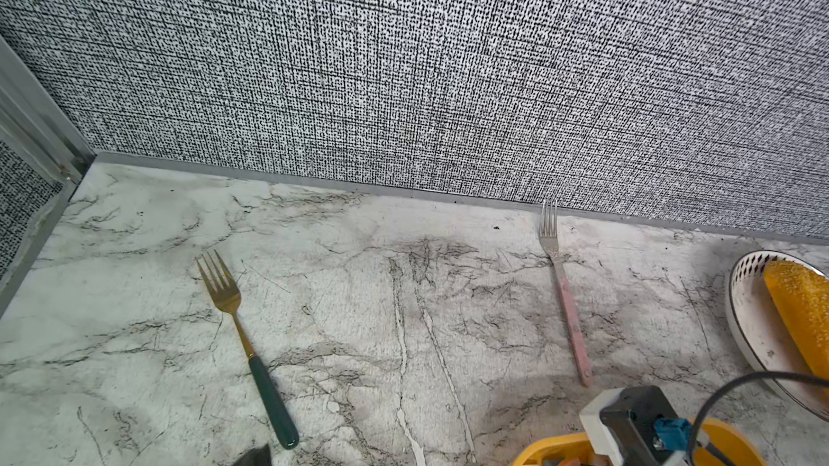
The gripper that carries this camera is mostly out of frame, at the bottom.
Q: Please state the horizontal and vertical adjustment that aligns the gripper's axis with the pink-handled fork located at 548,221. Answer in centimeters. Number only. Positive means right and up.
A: (14.2, -7.3)
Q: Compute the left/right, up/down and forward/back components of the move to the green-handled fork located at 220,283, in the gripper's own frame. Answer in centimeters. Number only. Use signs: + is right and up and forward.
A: (-21.0, -8.3, 23.6)
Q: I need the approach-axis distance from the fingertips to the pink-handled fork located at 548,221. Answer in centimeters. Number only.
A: 36.5
